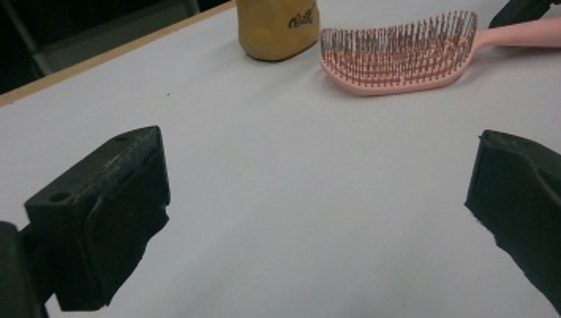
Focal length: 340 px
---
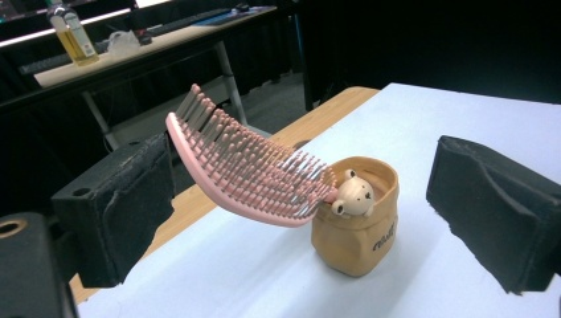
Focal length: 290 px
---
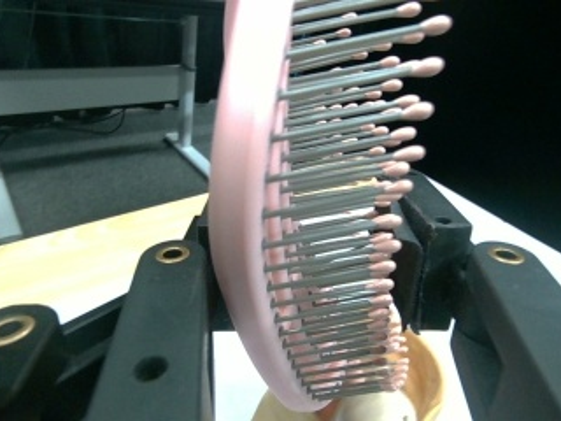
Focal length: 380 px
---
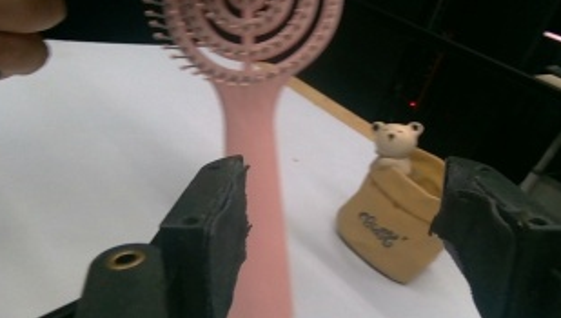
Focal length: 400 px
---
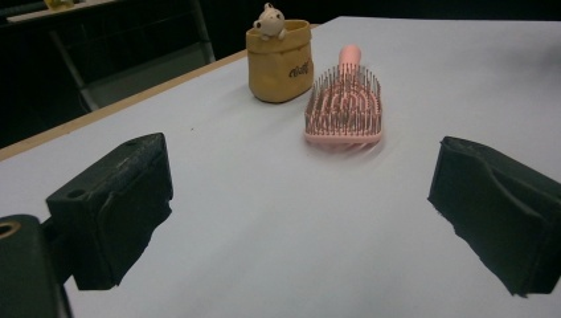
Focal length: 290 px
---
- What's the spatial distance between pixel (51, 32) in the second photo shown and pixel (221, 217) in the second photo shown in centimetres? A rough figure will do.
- 129 cm
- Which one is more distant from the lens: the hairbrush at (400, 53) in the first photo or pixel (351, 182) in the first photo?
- the hairbrush at (400, 53) in the first photo
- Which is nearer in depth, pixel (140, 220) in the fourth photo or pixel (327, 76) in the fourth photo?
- pixel (140, 220) in the fourth photo
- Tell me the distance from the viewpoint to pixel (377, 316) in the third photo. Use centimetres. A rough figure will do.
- 9 cm
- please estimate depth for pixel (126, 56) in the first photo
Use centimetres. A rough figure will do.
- 41 cm
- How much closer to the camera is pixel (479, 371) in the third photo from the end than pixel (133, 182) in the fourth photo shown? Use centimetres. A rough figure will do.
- 23 cm
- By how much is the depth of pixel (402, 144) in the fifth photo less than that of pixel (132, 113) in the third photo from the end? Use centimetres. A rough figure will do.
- 181 cm
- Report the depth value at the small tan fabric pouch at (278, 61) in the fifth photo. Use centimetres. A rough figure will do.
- 32 cm
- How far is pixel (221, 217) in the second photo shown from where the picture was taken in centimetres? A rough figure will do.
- 36 cm
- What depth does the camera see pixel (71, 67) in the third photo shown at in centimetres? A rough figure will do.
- 142 cm
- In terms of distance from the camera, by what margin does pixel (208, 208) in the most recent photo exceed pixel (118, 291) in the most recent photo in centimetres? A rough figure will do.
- 5 cm
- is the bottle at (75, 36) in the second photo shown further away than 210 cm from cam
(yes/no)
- no
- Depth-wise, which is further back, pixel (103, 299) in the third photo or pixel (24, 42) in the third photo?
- pixel (24, 42) in the third photo
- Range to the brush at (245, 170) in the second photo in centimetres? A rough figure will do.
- 16 cm
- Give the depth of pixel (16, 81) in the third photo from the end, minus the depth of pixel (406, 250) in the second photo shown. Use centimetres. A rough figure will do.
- 103 cm
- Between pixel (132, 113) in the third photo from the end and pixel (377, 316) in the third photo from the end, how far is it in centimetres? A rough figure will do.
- 221 cm
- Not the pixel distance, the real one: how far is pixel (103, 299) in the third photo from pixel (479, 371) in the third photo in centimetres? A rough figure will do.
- 25 cm
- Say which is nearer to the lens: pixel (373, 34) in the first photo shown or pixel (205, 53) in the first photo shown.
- pixel (373, 34) in the first photo shown
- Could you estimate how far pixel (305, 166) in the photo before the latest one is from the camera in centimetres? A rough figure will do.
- 40 cm
